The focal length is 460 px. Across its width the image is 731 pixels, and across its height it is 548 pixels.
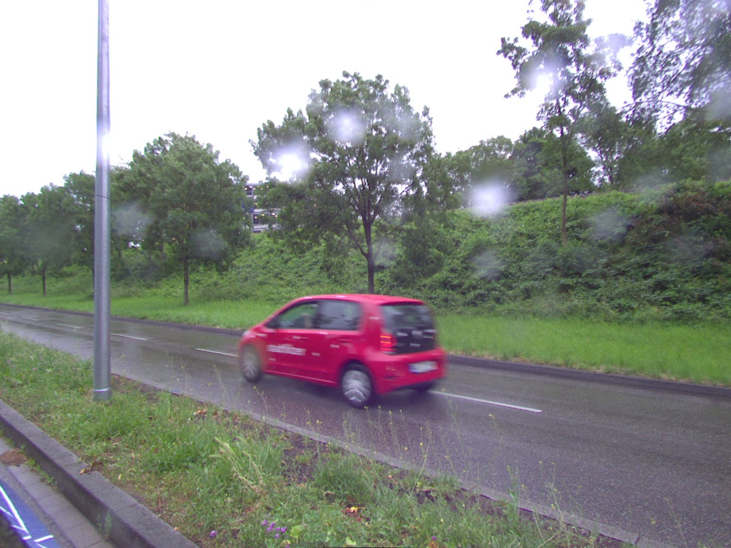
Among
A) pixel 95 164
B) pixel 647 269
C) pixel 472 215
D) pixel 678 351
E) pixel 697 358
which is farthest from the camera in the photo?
pixel 472 215

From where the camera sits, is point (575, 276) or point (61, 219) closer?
point (575, 276)

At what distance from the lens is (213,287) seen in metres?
32.9

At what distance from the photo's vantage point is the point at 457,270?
22.0m

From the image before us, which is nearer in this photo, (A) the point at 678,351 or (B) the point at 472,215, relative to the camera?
(A) the point at 678,351

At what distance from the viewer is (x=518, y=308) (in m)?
16.8

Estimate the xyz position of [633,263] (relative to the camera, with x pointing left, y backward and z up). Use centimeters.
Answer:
(-1002, -1703, 39)

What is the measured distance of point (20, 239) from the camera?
44983mm

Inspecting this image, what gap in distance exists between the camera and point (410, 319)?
5.60 meters

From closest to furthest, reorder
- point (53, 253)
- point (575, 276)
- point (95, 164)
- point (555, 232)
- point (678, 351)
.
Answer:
point (95, 164)
point (678, 351)
point (575, 276)
point (555, 232)
point (53, 253)

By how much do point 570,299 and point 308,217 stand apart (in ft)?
32.4

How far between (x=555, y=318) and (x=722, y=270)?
18.2ft

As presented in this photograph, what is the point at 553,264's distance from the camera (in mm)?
19464

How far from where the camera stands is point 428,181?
641 inches

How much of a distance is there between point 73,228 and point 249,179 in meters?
16.9

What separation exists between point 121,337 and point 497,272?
14963 mm

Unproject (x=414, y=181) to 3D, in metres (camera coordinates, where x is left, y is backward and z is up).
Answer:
(-1.52, -14.28, 2.84)

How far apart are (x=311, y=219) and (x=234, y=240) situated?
11.9 metres

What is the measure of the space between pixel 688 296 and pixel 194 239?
2206cm

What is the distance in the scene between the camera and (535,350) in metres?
9.87

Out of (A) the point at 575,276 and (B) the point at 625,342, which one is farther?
(A) the point at 575,276

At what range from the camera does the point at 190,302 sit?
30319 millimetres

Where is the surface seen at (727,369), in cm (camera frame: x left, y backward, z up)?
(-610, -766, -157)
